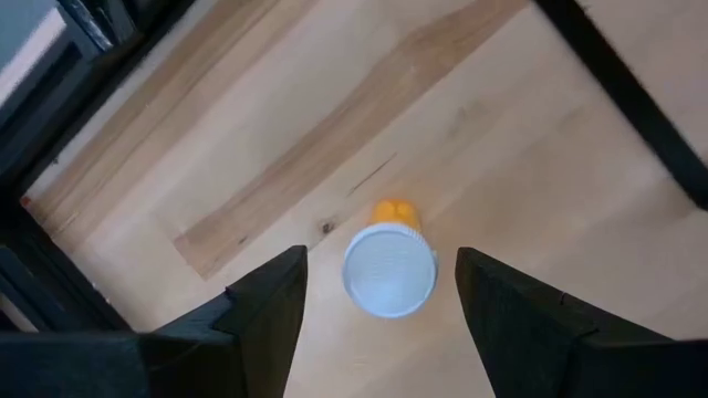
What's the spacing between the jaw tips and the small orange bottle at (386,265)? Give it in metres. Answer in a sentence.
The small orange bottle at (386,265) is located 0.014 metres from the end effector's fingertips.
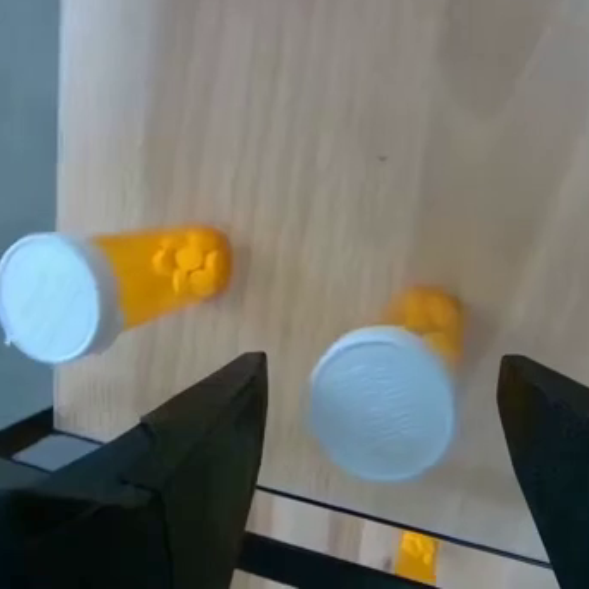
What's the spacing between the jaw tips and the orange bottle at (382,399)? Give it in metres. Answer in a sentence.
The orange bottle at (382,399) is located 0.020 metres from the end effector's fingertips.
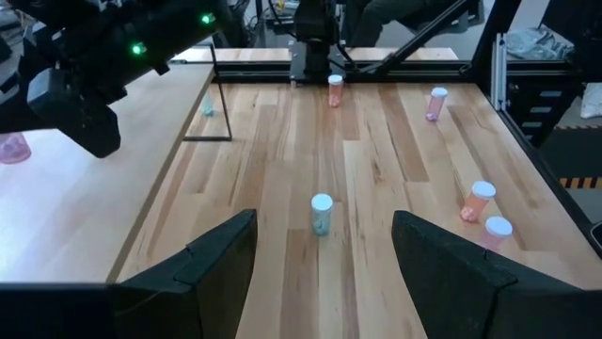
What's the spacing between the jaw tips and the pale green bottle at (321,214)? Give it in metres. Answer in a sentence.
The pale green bottle at (321,214) is located 0.270 metres from the end effector's fingertips.
